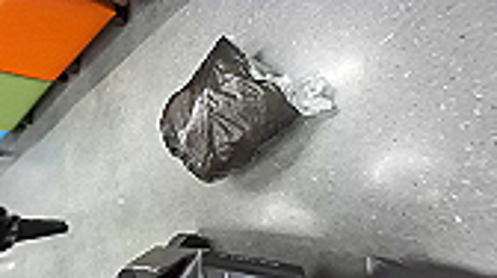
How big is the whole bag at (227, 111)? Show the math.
True span ≈ 27.7 cm
Edges: (184, 161), (265, 70)
Span in the image = √((265 - 184)² + (161 - 70)²) = 122 px
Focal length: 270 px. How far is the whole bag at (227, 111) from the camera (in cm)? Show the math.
Distance = focal length · true span / span in the image = 270 · 27.7 / 122 = 61.3 cm
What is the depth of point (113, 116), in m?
1.188
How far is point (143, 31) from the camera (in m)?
1.113
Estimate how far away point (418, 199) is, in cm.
55.3
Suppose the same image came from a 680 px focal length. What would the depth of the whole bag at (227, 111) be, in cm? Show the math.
Distance = focal length · true span / span in the image = 680 · 27.7 / 122 = 154.4 cm
